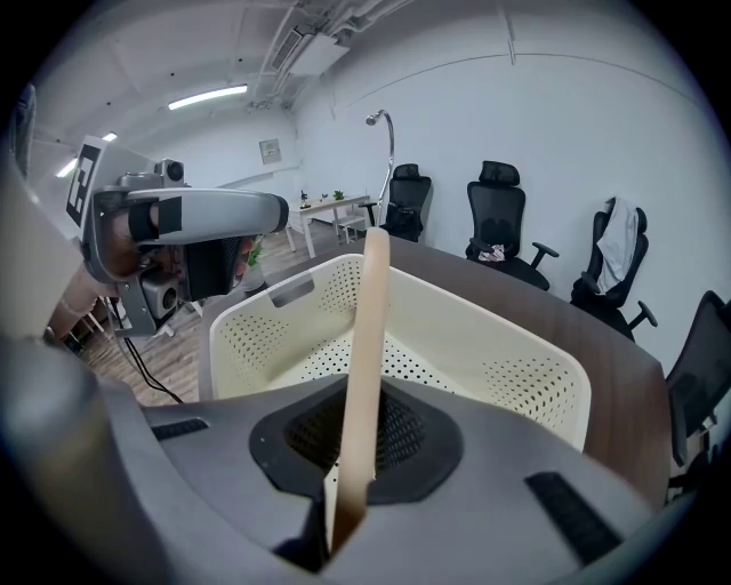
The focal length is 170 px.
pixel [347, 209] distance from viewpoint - 283 cm.
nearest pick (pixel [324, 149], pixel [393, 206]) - Pixel [393, 206].
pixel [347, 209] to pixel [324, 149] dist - 135 cm.
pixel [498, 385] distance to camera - 17 cm.
